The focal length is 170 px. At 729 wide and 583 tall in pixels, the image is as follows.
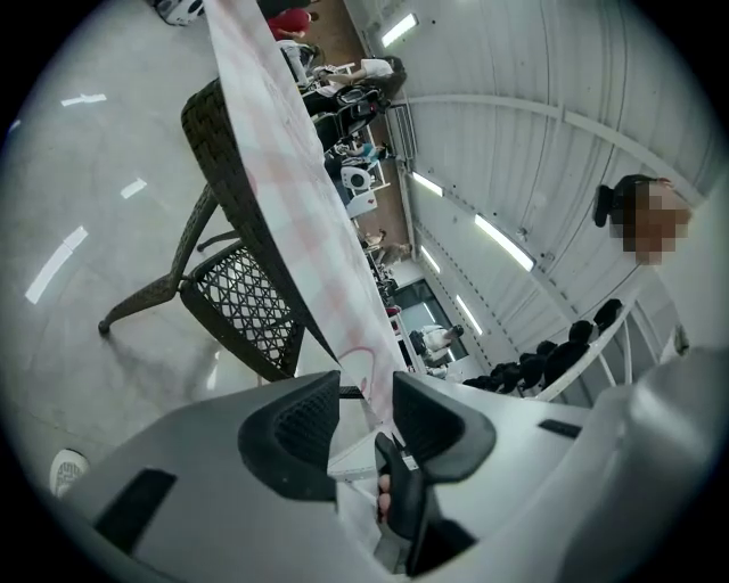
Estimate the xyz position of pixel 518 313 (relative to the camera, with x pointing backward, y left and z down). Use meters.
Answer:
(-2.762, -3.007, 0.423)

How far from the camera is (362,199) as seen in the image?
15.001 ft

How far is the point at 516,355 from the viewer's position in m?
3.074

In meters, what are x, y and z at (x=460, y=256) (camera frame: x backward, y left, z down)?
(-4.263, -2.521, -0.961)

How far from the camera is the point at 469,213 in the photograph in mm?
2928

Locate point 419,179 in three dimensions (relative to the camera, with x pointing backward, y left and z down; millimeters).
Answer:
(-3705, -1297, -2787)

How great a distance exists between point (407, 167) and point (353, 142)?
1639mm

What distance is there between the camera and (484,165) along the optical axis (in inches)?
81.67

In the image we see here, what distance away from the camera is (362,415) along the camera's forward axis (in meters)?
1.621

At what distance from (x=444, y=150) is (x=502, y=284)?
2954 millimetres

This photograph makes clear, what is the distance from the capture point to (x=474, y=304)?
417.6 cm

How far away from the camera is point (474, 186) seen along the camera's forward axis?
2.568 m

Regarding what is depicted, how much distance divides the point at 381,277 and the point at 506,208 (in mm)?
2435

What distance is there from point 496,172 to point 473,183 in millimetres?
636

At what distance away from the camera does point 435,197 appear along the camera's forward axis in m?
4.020

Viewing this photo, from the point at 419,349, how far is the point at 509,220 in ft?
8.107

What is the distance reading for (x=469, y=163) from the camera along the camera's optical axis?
2.347 m
